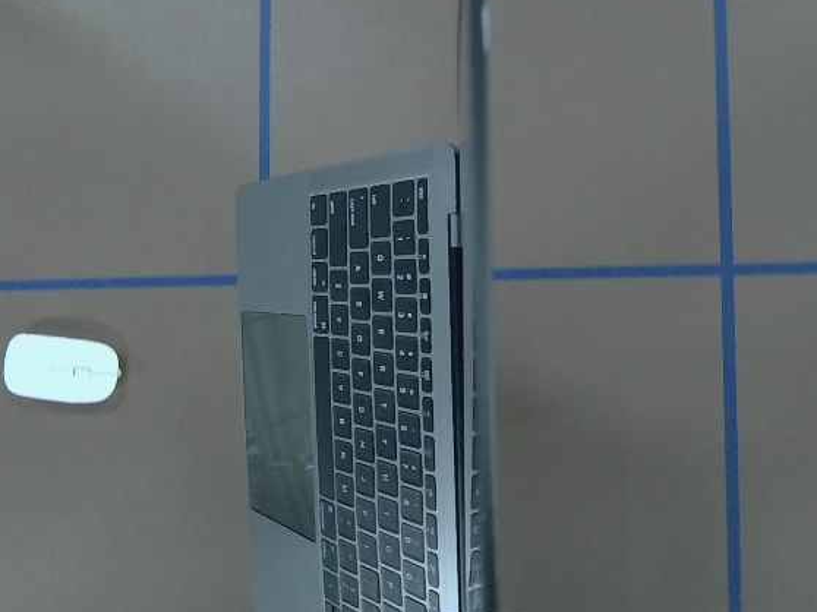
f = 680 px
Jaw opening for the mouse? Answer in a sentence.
My estimate is 5.8 centimetres.
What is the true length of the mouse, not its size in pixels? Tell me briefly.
10.6 centimetres.
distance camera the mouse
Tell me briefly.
60.0 centimetres, roughly.
